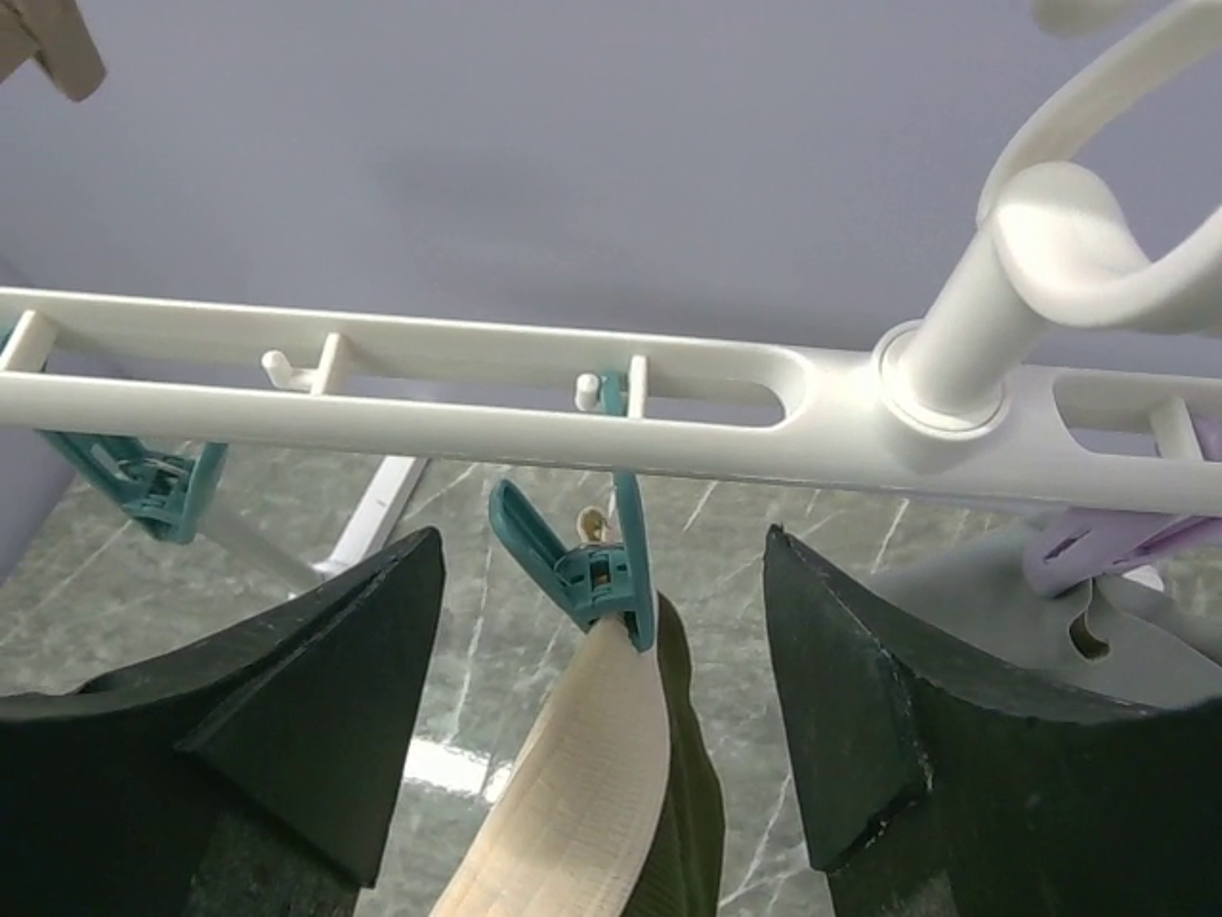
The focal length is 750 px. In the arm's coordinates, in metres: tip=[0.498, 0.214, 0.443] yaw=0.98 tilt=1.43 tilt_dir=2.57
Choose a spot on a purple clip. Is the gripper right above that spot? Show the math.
Purple clip: pixel (1083, 545)
Spot straight below the gripper: (598, 547)
Gap right in the picture ≈ 0.114 m
Gap up in the picture ≈ 0.018 m
Picture right, in the arm's axes = (cos(yaw), sin(yaw)) = (cos(0.98), sin(0.98)) = (0.557, 0.830)
Picture up, in the arm's axes = (-sin(yaw), cos(yaw)) = (-0.830, 0.557)
Move = gap right · picture right + gap up · picture up = 0.114 · (0.557, 0.830) + 0.018 · (-0.830, 0.557) = (0.049, 0.105) m
Target = tip + move = (0.498, 0.214) + (0.049, 0.105) = (0.547, 0.319) m
Length of the move = √(0.049² + 0.105²) = 0.116 m
Lined up (within 0.02 m)? 0.116 ≥ 0.02, so no
